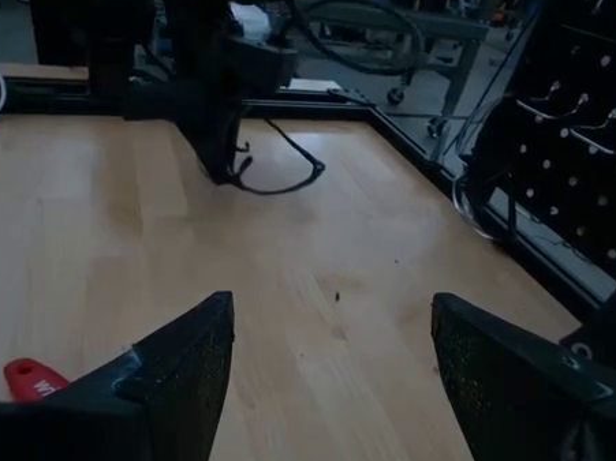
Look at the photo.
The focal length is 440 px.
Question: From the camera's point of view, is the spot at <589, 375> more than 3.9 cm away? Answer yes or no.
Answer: Yes.

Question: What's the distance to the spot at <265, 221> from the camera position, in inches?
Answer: 16.6 in.

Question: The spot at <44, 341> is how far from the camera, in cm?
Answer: 26.9 cm.

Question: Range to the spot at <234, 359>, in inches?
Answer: 11.3 in.

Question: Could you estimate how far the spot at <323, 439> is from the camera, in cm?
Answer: 25.3 cm.

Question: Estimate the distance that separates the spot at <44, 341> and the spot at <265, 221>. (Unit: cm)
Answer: 21.2 cm.

